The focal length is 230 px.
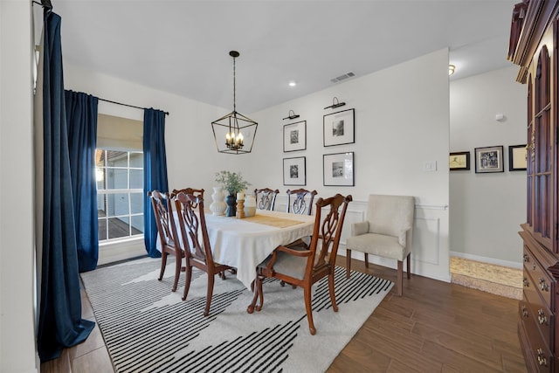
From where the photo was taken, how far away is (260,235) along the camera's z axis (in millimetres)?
1803

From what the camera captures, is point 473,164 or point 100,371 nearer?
point 100,371

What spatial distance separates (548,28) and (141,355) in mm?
2998

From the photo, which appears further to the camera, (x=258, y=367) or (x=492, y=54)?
(x=492, y=54)

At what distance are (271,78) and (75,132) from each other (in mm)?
2706

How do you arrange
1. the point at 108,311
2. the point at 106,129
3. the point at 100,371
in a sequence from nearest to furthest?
the point at 100,371, the point at 108,311, the point at 106,129

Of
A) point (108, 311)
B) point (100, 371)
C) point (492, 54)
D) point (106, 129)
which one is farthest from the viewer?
point (106, 129)

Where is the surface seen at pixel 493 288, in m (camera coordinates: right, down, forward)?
(2.28, 1.09, 2.42)

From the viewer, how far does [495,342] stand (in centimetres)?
165

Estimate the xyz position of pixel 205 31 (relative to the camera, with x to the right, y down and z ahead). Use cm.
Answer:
(-77, -160, 236)

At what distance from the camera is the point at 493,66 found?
3.03 m

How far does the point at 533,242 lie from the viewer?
129 cm

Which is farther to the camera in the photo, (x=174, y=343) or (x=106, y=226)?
(x=106, y=226)

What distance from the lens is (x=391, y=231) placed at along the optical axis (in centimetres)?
287

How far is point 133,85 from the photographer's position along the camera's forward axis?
11.7ft

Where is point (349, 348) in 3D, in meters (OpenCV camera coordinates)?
(0.50, 1.15, 1.61)

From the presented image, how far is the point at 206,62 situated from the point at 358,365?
3.46 metres

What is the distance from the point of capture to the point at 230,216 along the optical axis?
2572 millimetres

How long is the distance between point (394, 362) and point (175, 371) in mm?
1391

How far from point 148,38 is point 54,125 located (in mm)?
1456

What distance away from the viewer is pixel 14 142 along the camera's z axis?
122cm

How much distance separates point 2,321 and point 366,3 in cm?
329

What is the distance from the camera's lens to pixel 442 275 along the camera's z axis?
8.80ft
